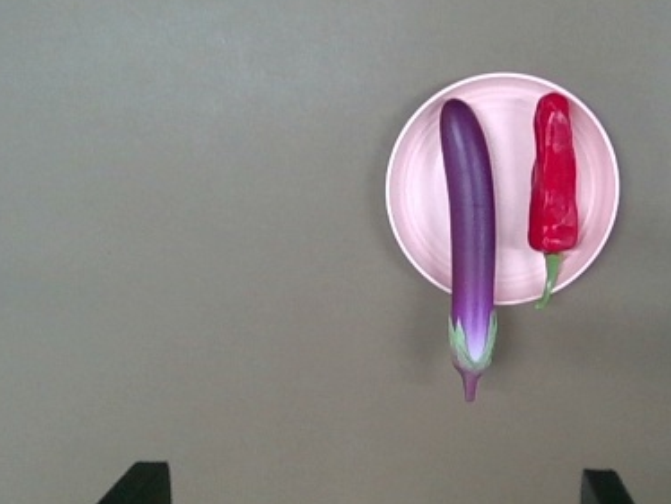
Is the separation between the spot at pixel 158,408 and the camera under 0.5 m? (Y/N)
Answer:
N
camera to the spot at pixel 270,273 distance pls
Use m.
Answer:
Around 0.654 m
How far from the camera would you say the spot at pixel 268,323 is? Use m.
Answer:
Around 0.663 m
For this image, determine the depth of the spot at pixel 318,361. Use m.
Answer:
Around 0.661 m
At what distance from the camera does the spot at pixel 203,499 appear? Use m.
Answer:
Around 0.706 m
